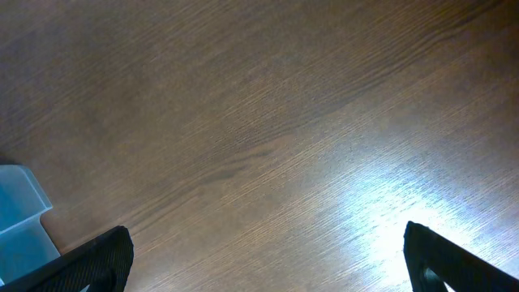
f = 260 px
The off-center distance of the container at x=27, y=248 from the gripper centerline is 26.5 cm left.
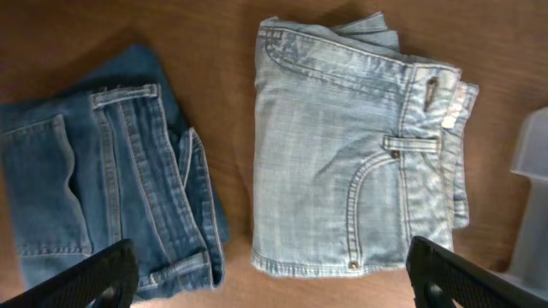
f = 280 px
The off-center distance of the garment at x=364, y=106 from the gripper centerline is 8.4 cm right.
